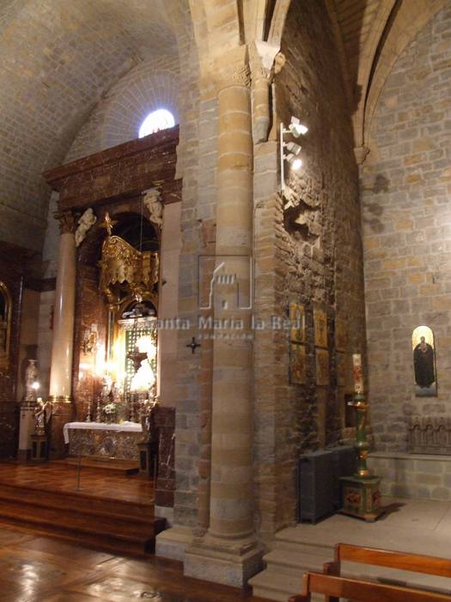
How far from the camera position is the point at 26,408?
1145 cm

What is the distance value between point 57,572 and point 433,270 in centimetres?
712

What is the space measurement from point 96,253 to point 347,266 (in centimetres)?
605

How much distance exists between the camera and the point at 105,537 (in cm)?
650

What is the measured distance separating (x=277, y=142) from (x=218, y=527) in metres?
4.30

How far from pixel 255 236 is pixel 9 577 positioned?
4.31 m

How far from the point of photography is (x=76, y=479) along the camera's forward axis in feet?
28.7

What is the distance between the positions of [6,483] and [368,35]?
965 centimetres

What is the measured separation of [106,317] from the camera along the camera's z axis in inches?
493

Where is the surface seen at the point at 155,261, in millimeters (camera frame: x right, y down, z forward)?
(-1507, -855, 11516)

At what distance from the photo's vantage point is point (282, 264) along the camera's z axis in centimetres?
627

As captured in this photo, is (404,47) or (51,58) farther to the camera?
(51,58)

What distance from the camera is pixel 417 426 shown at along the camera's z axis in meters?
8.87

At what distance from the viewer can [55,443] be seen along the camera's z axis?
11.2m

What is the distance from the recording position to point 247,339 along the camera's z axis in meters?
5.81

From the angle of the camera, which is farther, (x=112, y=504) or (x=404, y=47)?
(x=404, y=47)

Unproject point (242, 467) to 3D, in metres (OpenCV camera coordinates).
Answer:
(0.18, 1.71, 5.55)

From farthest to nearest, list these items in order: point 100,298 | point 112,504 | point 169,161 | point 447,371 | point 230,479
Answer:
point 100,298 → point 169,161 → point 447,371 → point 112,504 → point 230,479

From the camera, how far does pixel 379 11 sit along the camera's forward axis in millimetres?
9328

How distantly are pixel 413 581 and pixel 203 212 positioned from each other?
4422 millimetres

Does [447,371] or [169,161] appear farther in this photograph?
[169,161]

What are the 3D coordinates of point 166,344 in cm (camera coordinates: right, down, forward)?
(-86, 63, 785)

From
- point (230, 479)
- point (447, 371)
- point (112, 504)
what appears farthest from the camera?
point (447, 371)
